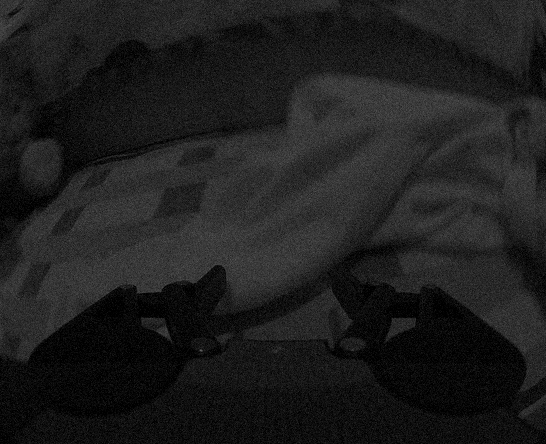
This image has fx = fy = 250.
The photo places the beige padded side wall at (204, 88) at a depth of 18.4 inches.
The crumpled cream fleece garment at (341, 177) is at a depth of 7.8 inches.
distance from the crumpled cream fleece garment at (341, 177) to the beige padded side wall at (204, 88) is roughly 15.9 inches
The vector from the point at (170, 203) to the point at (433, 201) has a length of 12.3 inches.
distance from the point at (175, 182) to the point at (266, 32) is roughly 12.5 inches
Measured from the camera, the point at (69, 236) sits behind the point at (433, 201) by 3.6 inches.
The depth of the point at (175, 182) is 14.6 inches.
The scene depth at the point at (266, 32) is 15.4 inches.
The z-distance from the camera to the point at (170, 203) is 12.9 inches.
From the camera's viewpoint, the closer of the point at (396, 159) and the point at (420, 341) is the point at (420, 341).
